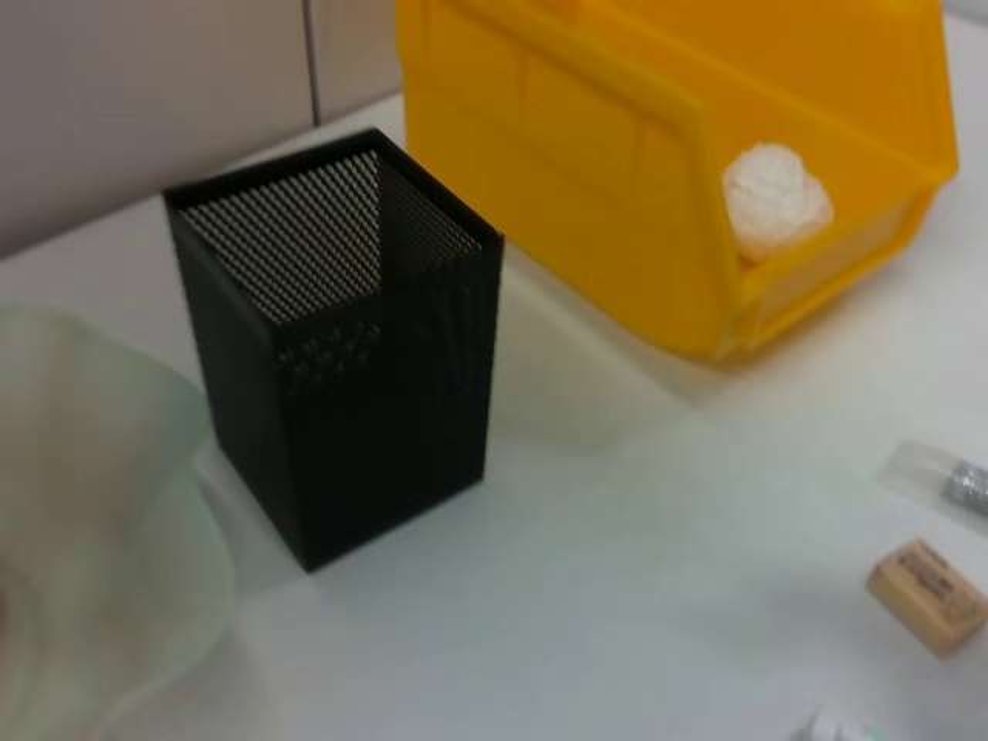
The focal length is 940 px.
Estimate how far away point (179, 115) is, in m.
0.438
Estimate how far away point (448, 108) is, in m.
0.410
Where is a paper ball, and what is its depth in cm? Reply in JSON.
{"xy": [778, 192], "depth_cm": 39.4}
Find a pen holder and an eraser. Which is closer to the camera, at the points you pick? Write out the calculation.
Pen holder: pixel (340, 386), depth ≈ 25.5 cm
Eraser: pixel (925, 595), depth ≈ 29.4 cm
Compare the depths: 25.5 < 29.4
Closer to the camera: pen holder
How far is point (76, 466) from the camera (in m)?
0.307
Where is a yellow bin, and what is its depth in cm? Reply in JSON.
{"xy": [619, 124], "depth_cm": 33.1}
